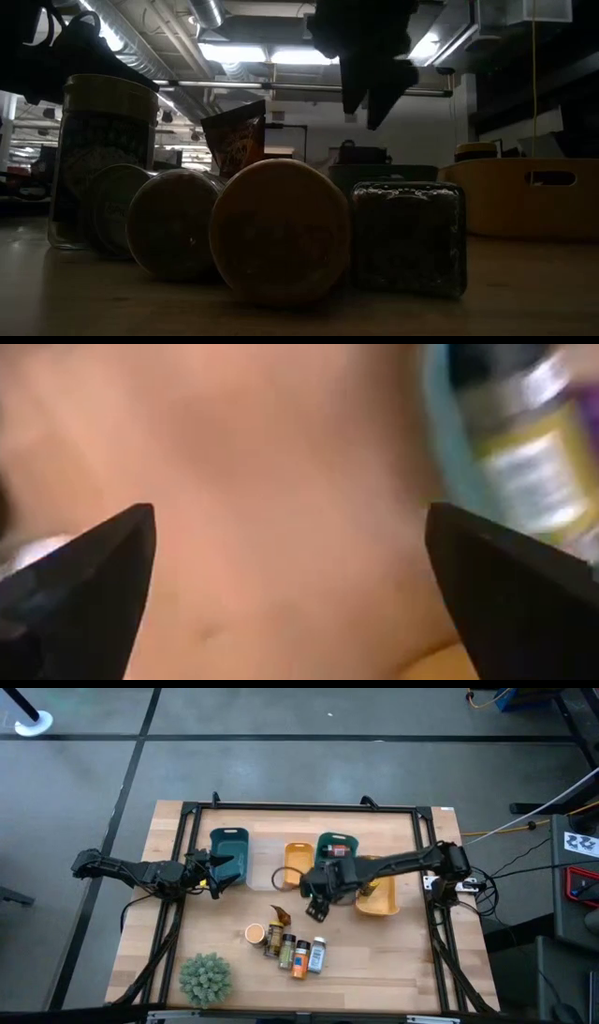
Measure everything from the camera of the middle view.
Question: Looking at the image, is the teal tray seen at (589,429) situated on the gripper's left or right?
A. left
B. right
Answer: B

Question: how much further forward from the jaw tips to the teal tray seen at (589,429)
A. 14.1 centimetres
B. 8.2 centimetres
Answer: B

